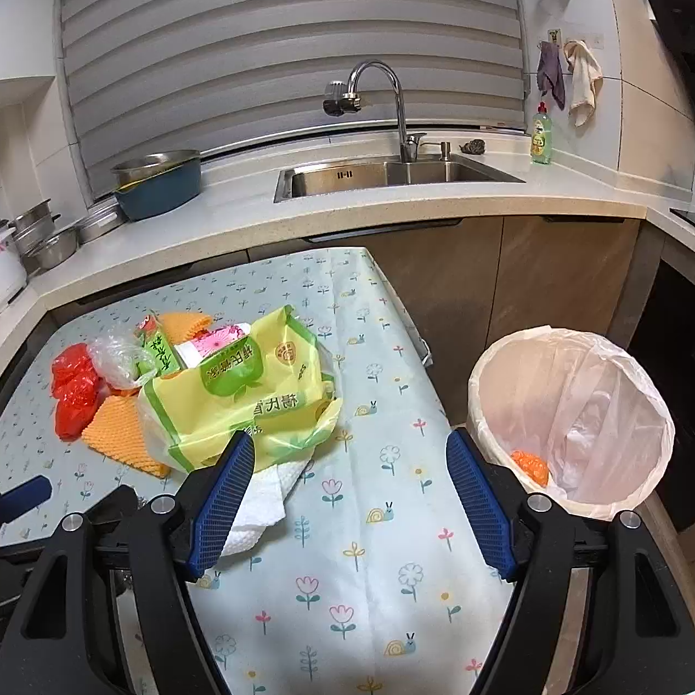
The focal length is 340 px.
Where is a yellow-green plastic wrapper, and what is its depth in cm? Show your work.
Position in the image: (267, 386)
Opposite edges: (211, 355), (272, 464)
Apparent size = √((272 - 211)² + (464 - 355)²) = 125 px
Real size ≈ 9.2 cm
Distance = focal length × real size / apparent size = 340 × 9.2 / 125 = 25.0 cm
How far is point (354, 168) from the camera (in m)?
0.942
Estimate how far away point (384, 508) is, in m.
0.223
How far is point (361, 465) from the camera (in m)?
0.253
